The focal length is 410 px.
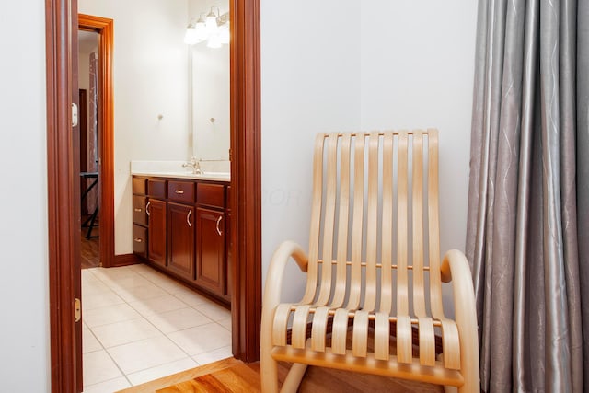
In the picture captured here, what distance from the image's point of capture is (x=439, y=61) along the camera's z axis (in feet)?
6.15

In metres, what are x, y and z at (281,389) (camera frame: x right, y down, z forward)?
(-0.05, 0.71, 1.50)

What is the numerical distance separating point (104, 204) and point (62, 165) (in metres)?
2.35

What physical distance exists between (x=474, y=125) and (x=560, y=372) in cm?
88

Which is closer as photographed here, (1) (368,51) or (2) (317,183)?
(2) (317,183)

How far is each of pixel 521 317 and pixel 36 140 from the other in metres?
1.71

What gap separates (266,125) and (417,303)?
0.98m

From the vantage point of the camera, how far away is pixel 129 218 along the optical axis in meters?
3.67

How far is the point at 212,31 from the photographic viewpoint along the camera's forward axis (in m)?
3.39

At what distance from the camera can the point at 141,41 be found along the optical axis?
3656mm

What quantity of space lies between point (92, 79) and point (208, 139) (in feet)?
11.0

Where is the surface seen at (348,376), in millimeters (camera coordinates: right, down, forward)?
(222, 744, 1673)

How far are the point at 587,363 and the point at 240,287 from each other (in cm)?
128

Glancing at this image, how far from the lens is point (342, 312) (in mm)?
1212

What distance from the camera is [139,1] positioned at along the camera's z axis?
3.61 m

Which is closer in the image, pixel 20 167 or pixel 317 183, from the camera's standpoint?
pixel 20 167

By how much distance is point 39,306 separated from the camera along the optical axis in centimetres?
133

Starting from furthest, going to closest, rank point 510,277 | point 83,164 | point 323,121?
point 83,164
point 323,121
point 510,277

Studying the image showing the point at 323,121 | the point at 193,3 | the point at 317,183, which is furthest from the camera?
the point at 193,3

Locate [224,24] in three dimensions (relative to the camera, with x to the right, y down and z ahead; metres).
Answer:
(-0.57, -1.39, 3.27)

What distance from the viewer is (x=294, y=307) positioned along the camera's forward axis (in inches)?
49.3

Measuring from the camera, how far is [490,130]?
148 centimetres

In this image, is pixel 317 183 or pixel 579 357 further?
pixel 317 183
